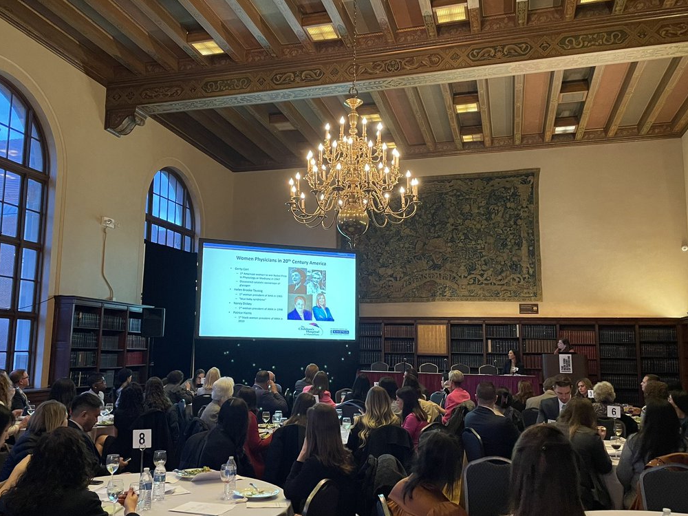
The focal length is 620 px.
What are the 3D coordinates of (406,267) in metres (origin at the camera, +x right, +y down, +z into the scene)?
(1.28, 0.19, 12.71)

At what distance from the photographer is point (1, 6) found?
287 inches

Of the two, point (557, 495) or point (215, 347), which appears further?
point (215, 347)

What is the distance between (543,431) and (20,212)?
778cm

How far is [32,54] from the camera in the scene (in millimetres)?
7930

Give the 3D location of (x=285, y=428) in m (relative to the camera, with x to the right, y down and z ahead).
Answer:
(-0.40, 1.16, 4.20)

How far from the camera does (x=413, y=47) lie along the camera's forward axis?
818 centimetres

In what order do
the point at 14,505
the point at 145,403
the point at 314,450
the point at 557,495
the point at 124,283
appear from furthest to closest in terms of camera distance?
1. the point at 124,283
2. the point at 145,403
3. the point at 314,450
4. the point at 14,505
5. the point at 557,495

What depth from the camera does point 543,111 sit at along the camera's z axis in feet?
36.1

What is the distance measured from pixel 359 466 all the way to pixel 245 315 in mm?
6523

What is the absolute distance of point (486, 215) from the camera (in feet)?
40.9

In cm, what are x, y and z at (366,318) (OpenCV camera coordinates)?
(45, 122, 1262)

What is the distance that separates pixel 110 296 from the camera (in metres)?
9.27

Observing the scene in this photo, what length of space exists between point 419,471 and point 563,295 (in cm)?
1028

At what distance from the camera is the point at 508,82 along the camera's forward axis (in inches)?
390

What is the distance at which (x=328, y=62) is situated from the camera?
334 inches

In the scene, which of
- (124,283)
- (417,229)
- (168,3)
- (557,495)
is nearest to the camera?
(557,495)

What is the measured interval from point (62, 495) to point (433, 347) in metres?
10.3

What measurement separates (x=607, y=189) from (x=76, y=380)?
389 inches

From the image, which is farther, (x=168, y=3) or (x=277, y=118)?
(x=277, y=118)

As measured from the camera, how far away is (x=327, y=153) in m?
7.22

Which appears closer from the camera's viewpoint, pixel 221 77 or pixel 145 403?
pixel 145 403

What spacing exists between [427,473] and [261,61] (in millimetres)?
7314
